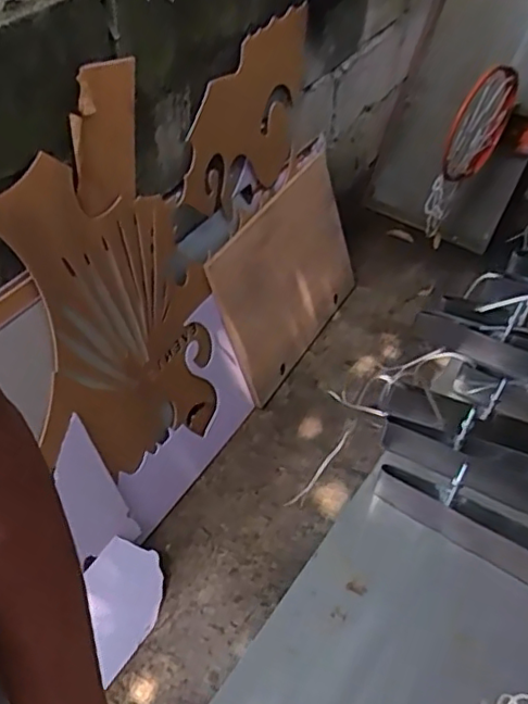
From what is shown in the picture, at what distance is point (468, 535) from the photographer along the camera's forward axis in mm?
597

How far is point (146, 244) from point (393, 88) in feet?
4.66

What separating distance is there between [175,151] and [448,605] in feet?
3.55

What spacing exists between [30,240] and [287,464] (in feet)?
2.88

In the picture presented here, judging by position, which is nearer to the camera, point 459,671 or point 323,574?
point 459,671

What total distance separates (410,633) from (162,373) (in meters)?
0.99

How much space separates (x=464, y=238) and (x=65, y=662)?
2145 millimetres

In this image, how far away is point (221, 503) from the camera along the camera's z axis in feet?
5.09

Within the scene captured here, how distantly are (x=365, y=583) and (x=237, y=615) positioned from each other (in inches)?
33.14

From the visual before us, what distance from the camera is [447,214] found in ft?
7.35

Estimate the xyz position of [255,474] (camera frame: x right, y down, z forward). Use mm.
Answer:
(-25, 308, 1636)

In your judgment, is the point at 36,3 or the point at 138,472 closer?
the point at 36,3

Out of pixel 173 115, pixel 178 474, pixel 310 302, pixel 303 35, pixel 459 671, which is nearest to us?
pixel 459 671

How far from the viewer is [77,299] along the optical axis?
1.19 m

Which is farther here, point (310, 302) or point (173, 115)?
point (310, 302)

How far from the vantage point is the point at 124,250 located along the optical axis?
1.29 metres

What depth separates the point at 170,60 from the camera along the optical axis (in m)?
1.30

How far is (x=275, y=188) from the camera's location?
1.82 meters

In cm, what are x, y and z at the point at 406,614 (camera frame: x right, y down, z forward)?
(12.0, 22.4, 55.9)

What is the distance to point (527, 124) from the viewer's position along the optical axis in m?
2.01

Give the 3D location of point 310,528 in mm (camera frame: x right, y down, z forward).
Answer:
(102, 410, 1510)

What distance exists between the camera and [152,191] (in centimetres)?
131.7

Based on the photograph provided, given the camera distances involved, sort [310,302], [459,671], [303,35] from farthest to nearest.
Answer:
[310,302] > [303,35] > [459,671]
